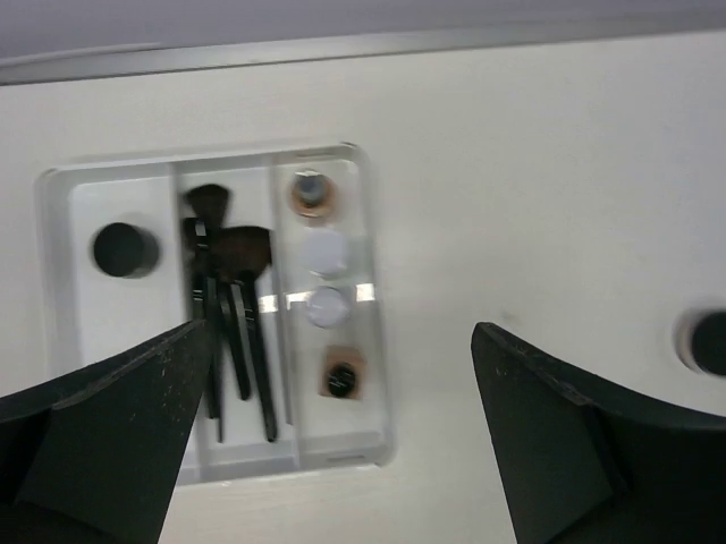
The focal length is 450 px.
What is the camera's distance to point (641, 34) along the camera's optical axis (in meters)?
0.425

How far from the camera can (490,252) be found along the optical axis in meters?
0.405

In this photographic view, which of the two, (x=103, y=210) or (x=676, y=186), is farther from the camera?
(x=676, y=186)

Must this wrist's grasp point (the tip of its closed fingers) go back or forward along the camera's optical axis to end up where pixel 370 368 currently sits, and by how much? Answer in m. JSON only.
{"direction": "forward", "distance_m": 0.245}

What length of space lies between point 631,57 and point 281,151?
34.4 centimetres

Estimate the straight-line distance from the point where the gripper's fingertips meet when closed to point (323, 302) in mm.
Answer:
216

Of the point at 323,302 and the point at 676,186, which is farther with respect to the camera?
the point at 676,186

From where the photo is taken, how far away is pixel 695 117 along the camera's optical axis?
0.419m

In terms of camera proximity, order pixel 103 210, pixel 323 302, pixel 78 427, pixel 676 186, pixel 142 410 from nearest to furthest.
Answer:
pixel 78 427 → pixel 142 410 → pixel 323 302 → pixel 103 210 → pixel 676 186

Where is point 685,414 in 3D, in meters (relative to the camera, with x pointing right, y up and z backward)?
(0.054, -0.022, -0.072)

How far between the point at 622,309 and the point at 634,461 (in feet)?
1.323

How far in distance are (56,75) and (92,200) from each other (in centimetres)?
12.5

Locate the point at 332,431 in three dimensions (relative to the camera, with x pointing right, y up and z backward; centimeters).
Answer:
(-2.3, -13.4, -39.0)

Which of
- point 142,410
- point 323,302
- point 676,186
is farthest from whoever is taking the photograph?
point 676,186

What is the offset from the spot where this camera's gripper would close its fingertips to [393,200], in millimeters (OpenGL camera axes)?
(37, 89, -254)

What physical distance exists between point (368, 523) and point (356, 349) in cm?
15.5

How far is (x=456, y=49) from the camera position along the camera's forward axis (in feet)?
1.360

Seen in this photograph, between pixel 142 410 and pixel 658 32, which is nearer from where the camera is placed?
pixel 142 410

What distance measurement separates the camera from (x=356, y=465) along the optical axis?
0.392 m

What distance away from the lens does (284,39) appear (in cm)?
41.8

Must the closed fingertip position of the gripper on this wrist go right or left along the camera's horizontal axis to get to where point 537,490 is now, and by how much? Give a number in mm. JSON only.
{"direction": "right", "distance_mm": 45}

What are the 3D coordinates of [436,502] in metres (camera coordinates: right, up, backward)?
(0.070, -0.200, -0.395)

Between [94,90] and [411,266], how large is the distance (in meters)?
0.328

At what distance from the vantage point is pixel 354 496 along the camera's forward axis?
0.392 m

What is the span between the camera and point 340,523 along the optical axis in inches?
15.37

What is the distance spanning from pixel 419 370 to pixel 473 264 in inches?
4.23

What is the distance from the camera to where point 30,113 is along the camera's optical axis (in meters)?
0.393
